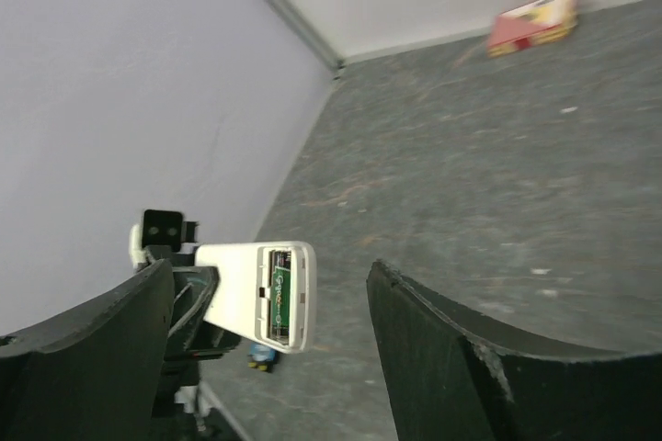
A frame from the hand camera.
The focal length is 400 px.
axial distance tip to the green-labelled battery seen at (x=280, y=256) ... 30 mm
sideways offset of the green-labelled battery seen at (x=280, y=256) from fingertips ... right: 5 mm
